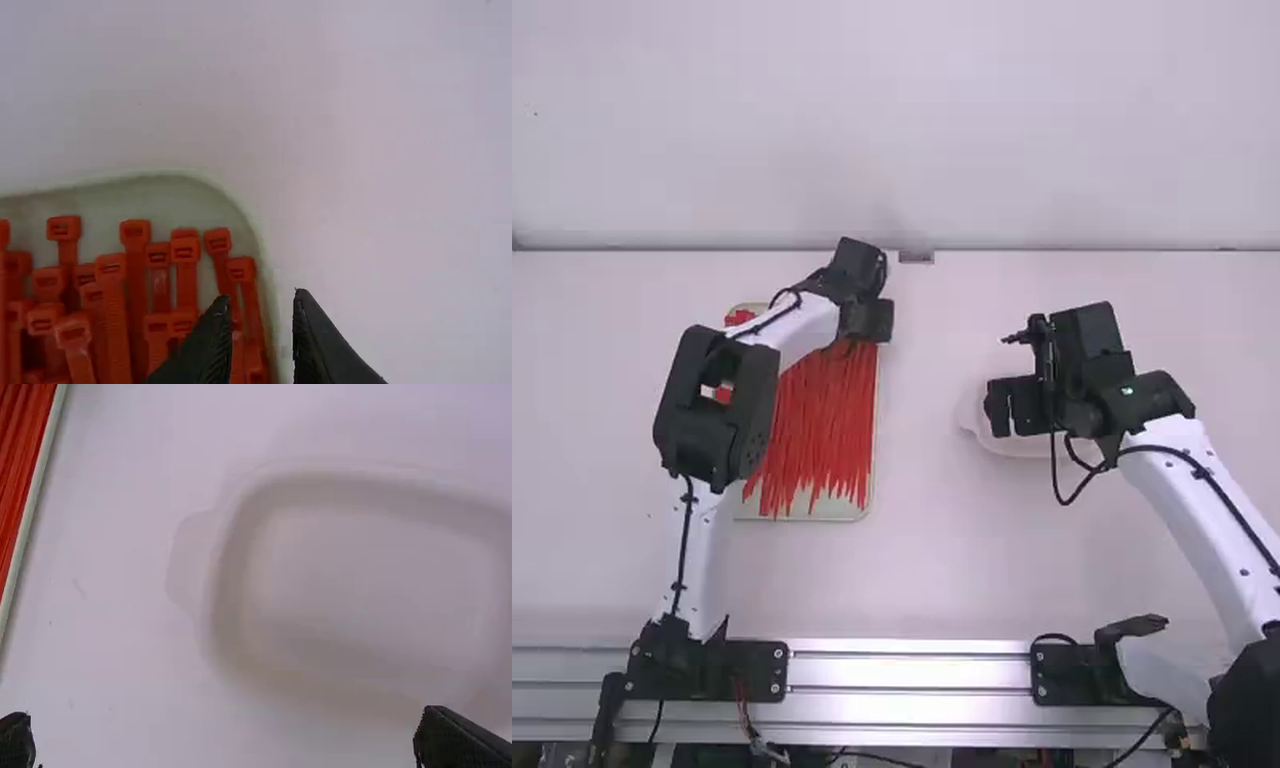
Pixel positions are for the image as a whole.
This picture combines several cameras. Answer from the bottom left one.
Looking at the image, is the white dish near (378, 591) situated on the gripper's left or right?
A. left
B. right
B
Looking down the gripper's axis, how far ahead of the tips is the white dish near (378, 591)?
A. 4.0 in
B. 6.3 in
B
